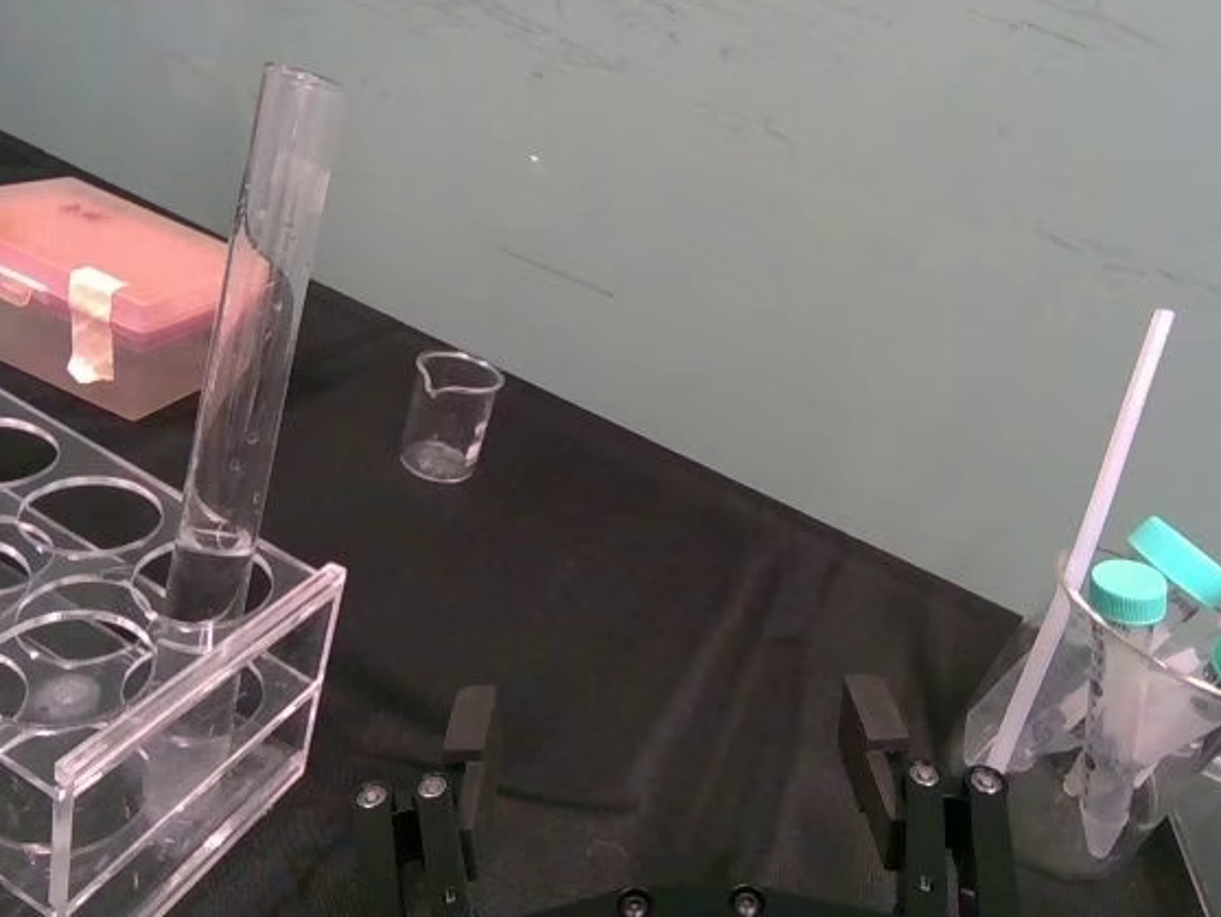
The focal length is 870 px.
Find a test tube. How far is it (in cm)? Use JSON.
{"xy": [298, 106], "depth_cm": 18.7}
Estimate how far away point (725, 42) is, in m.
0.68
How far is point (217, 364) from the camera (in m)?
0.20
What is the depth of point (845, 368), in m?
0.73
